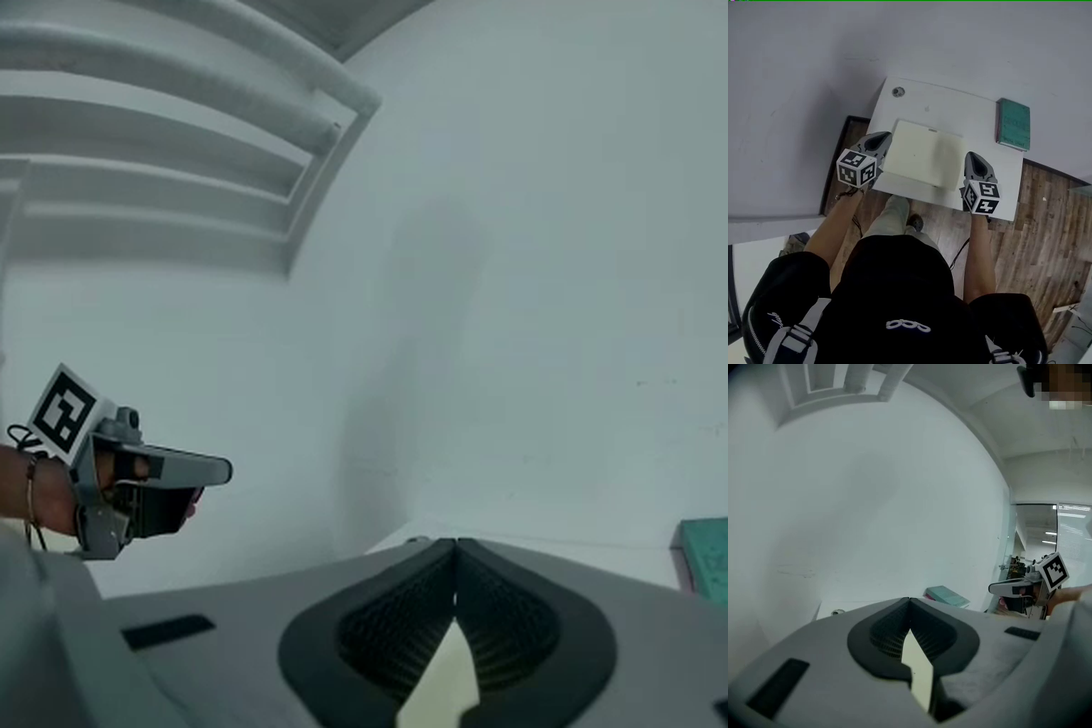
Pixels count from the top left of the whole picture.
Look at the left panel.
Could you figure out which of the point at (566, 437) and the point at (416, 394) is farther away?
point at (416, 394)
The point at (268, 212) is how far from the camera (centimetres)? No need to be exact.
110
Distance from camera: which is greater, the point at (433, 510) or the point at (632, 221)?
point at (433, 510)
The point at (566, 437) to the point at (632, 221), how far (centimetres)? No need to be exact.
41
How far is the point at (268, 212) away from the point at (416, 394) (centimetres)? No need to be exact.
97
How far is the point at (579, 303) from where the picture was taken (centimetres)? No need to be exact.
38
